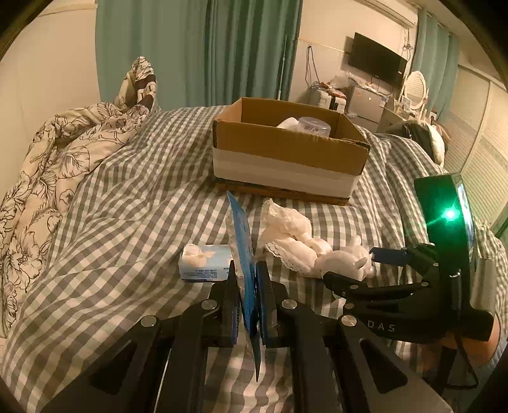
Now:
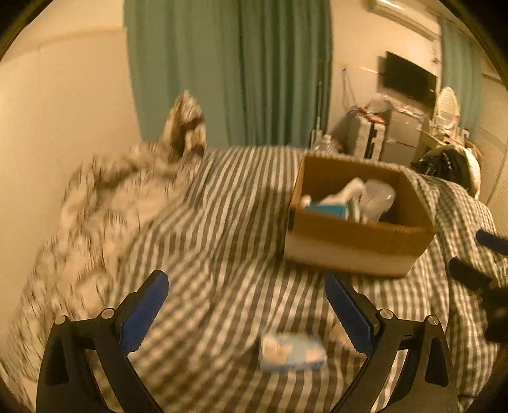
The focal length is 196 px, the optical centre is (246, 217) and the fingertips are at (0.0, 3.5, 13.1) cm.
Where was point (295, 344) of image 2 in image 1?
[218, 251]
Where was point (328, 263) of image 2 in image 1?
[258, 183]
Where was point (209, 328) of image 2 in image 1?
[134, 238]
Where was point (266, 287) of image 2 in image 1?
[195, 206]
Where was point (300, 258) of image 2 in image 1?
[230, 180]
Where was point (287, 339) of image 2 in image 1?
[211, 247]
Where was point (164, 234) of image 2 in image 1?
[109, 168]
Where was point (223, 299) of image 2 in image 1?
[152, 214]
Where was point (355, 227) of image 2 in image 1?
[275, 135]
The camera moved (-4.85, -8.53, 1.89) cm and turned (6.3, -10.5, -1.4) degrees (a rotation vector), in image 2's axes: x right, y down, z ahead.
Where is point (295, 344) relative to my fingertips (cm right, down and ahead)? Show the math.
Same point in image 1: (218, 251)
Lens distortion: too large to triangulate
Depth by eye ~ 18.0 cm
Right of the camera ~ 5.4 cm
Down from the camera ~ 14.1 cm
Offset = (right, down, depth) - fingertips = (5.4, 14.1, 18.0) - (0.0, 3.5, 13.1) = (5.4, 10.6, 4.9) cm
Is that point where the fingertips would close? no
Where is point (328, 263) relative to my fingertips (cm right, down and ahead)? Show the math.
Same point in image 1: (258, 183)
Lens distortion: too large to triangulate
Depth by eye ~ 25.3 cm
Right of the camera ~ 11.4 cm
Down from the camera ~ 6.4 cm
Offset = (right, down, depth) - fingertips = (11.4, 6.4, 25.3) - (0.0, 3.5, 13.1) = (11.4, 2.9, 12.2) cm
Is that point where the fingertips would close? no
